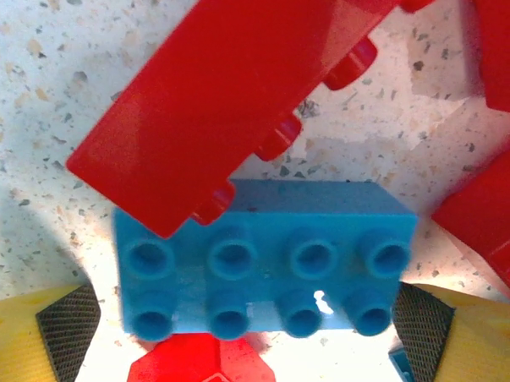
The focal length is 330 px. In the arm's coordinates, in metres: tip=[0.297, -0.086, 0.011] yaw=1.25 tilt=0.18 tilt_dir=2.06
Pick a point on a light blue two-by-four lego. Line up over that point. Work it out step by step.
Light blue two-by-four lego: pixel (265, 256)
Spot straight below the gripper: (243, 299)
Gap right in the picture ~ 0.004 m
Gap up in the picture ~ 0.024 m
Picture right, in the arm's axes = (cos(yaw), sin(yaw)) = (cos(1.25), sin(1.25)) = (0.315, 0.949)
Picture up, in the arm's axes = (-sin(yaw), cos(yaw)) = (-0.949, 0.315)
Move = gap right * picture right + gap up * picture up = 0.004 * (0.315, 0.949) + 0.024 * (-0.949, 0.315) = (-0.022, 0.011) m
New position = tip + move = (0.297, -0.086) + (-0.022, 0.011) = (0.275, -0.075) m
Distance to move = sqrt((-0.022)**2 + 0.011**2) = 0.025 m
Lined up before the move (within 0.02 m)? 0.025 >= 0.02, so no
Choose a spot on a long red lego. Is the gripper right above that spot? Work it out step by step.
Long red lego: pixel (232, 87)
Spot straight below the gripper: (243, 299)
Gap right in the picture ~ -0.004 m
Gap up in the picture ~ 0.060 m
Picture right, in the arm's axes = (cos(yaw), sin(yaw)) = (cos(1.25), sin(1.25)) = (0.315, 0.949)
Picture up, in the arm's axes = (-sin(yaw), cos(yaw)) = (-0.949, 0.315)
Move = gap right * picture right + gap up * picture up = -0.004 * (0.315, 0.949) + 0.060 * (-0.949, 0.315) = (-0.058, 0.015) m
New position = tip + move = (0.297, -0.086) + (-0.058, 0.015) = (0.239, -0.071) m
Distance to move = sqrt((-0.058)**2 + 0.015**2) = 0.060 m
Lined up (within 0.02 m)? 0.060 >= 0.02, so no
